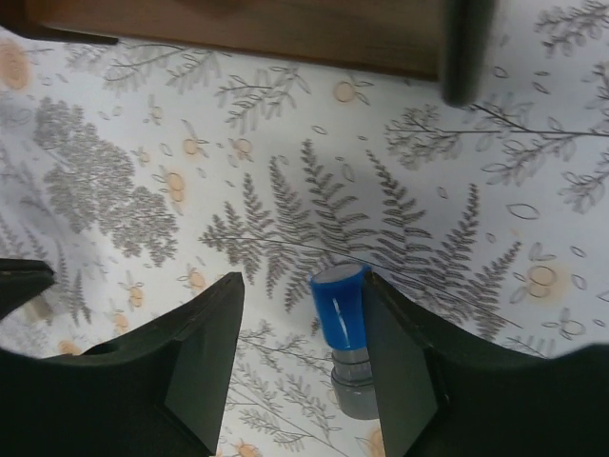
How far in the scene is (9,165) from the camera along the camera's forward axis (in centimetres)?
27.3

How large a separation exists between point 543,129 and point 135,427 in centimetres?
14.6

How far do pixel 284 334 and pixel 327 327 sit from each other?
0.184ft

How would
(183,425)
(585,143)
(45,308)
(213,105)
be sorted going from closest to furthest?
(183,425) → (585,143) → (213,105) → (45,308)

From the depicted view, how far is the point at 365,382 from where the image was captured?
0.516ft

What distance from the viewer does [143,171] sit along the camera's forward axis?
21.6 cm

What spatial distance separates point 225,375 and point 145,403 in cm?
6.2

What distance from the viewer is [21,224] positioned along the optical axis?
293 millimetres

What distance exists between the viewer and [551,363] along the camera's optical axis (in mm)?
39

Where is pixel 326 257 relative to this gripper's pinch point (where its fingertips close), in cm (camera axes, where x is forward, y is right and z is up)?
(3.3, 1.2, 0.7)

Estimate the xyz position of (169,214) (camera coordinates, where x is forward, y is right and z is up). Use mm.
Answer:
(218, -79, 11)

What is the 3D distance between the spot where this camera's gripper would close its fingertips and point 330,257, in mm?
35

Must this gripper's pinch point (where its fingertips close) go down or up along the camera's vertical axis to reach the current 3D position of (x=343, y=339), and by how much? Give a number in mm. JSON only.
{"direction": "down", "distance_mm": 26}

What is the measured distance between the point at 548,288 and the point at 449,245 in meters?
0.040

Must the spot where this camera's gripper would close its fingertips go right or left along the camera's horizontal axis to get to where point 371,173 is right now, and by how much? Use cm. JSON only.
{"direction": "right", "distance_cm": 3.0}

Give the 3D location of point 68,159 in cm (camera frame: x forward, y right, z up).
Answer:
(24.2, -15.4, 4.8)

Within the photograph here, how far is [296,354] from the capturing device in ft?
0.693

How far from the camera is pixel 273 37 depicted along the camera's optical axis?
0.369 feet

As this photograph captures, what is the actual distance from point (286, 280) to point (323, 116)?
8.5 cm

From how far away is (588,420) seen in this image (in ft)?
0.113

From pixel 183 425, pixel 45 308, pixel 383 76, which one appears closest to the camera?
pixel 183 425

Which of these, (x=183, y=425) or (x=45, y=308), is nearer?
(x=183, y=425)

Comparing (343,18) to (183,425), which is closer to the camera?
(183,425)

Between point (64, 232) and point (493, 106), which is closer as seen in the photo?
point (493, 106)

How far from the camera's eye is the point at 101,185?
0.775 feet

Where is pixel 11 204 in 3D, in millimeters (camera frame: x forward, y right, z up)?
(289, -229, 22)

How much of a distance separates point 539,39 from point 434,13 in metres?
0.053
